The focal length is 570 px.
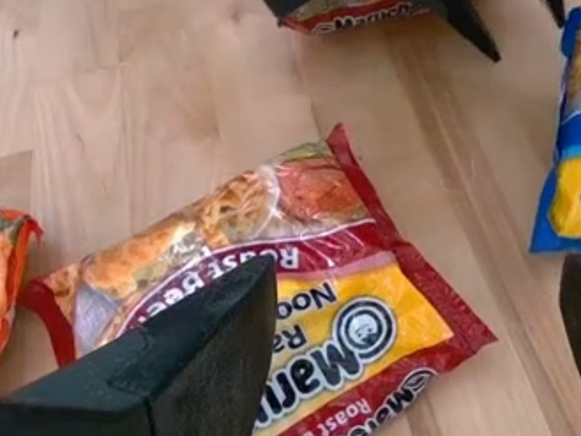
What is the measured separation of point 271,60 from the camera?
0.307 meters

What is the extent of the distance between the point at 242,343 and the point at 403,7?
24.6 cm

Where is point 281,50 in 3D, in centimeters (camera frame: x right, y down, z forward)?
(-0.4, -9.1, 31.0)

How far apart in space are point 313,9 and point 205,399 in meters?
0.246

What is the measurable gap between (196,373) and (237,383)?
0.016 meters

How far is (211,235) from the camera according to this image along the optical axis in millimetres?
220

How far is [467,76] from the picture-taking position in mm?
278

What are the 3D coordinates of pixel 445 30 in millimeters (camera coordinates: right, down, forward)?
(84, -101, 297)

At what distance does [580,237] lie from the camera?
0.638 ft

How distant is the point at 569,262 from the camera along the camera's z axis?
3.94 inches

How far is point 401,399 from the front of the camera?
19.3cm

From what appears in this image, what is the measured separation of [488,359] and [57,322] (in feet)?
0.550

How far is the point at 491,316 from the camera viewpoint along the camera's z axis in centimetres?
21.5

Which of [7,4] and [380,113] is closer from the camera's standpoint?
[380,113]

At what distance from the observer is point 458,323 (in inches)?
7.57

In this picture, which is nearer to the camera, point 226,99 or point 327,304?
point 327,304

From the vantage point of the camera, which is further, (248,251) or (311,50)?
(311,50)
